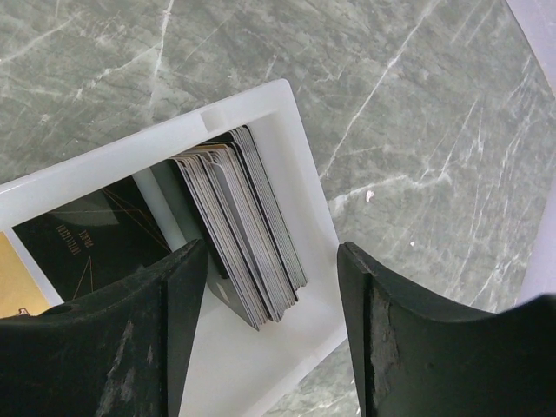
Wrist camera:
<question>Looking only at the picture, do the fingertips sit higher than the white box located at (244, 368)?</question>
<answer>yes</answer>
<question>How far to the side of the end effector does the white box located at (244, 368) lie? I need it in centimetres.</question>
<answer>left: 1.4 centimetres</answer>
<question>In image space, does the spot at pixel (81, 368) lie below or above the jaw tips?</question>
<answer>below</answer>
